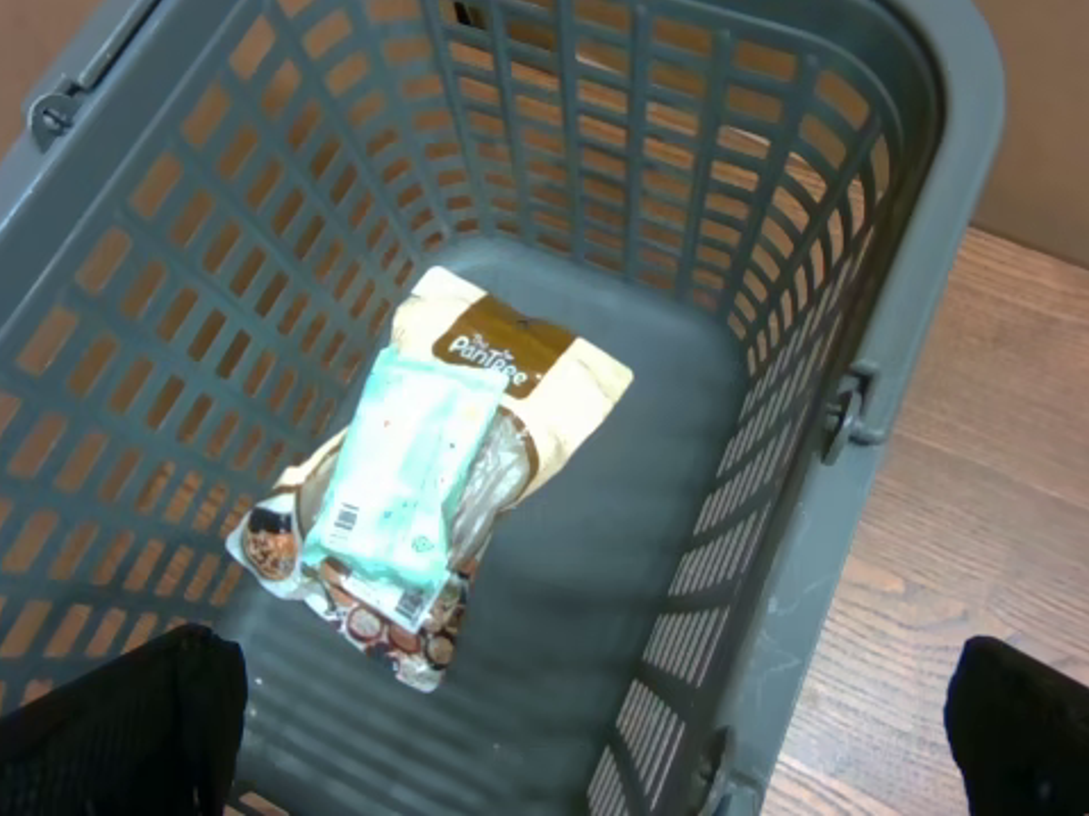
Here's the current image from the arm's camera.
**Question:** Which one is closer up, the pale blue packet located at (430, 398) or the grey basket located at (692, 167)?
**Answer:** grey basket

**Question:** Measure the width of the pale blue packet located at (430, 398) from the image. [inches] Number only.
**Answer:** 2.9

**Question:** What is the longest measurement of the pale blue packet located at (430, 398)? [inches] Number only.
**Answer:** 5.4

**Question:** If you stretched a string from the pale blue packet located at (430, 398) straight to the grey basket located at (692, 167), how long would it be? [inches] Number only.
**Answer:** 7.4

